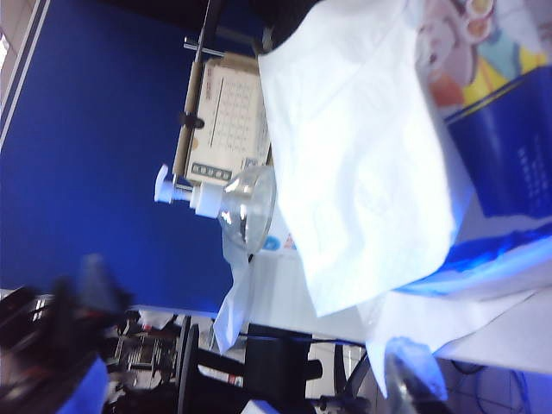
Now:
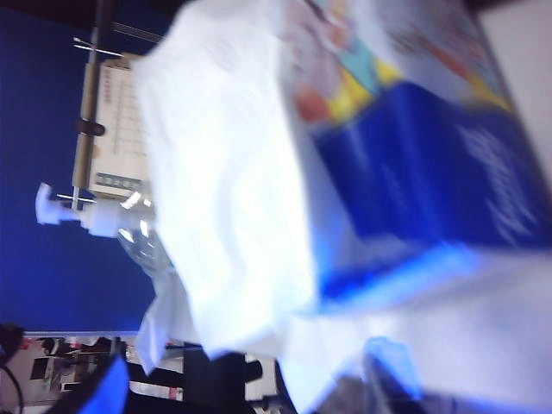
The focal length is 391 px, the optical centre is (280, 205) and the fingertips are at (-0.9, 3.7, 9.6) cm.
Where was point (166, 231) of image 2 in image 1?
[282, 203]
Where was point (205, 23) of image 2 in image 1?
[335, 21]
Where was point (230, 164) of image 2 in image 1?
[355, 146]
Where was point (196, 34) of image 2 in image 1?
[325, 31]
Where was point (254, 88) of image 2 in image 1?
[387, 78]
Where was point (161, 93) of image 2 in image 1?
[286, 85]
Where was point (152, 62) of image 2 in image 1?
[277, 56]
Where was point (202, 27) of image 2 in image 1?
[332, 24]
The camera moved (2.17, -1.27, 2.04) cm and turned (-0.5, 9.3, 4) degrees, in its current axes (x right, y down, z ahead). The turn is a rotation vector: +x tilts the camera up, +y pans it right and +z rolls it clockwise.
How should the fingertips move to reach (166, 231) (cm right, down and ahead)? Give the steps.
Same point in image 1: (282, 203)
Lens distortion: small
Corrected for the turn = (282, 203) rotated by (0.5, -9.3, -4) degrees = (218, 202)
Parallax in x = 218 - 166 = 52 px
Pixels from centre = 218 - 280 = -62 px
Depth = (focal length * move right - pixels from centre * move ahead) / parallax = (391 * 2.17 - (-62) * 2.04) / 52 = (848.47 - (-126.48)) / 52 = 974.95 / 52 = 18.7 cm
Right of the camera = (x - centre x) * depth / focal length = (166 - 280) * 18.7 / 391 = -5.5 cm
Down from the camera = (y - centre y) * depth / focal length = (231 - 205) * 18.7 / 391 = 1.2 cm
Offset = (right, down, depth) - fingertips = (-5.5, 1.2, 18.7) - (-0.9, 3.7, 9.6) = (-4.6, -2.5, 9.1) cm
Between the fingers? no
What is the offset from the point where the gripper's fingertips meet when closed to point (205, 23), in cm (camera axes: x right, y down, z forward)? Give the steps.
Same point in image 1: (335, 21)
Lens distortion: small
Corrected for the turn = (335, 21) rotated by (0.5, -9.3, -4) degrees = (258, 17)
Parallax in x = 258 - 205 = 53 px
Pixels from centre = 258 - 280 = -22 px
Depth = (focal length * move right - pixels from centre * move ahead) / parallax = (391 * 2.17 - (-22) * 2.04) / 53 = (848.47 - (-44.88)) / 53 = 893.35 / 53 = 16.9 cm
Right of the camera = (x - centre x) * depth / focal length = (205 - 280) * 16.9 / 391 = -3.2 cm
Down from the camera = (y - centre y) * depth / focal length = (23 - 205) * 16.9 / 391 = -7.9 cm
Offset = (right, down, depth) - fingertips = (-3.2, -7.9, 16.9) - (-0.9, 3.7, 9.6) = (-2.3, -11.6, 7.3) cm
Between the fingers? no
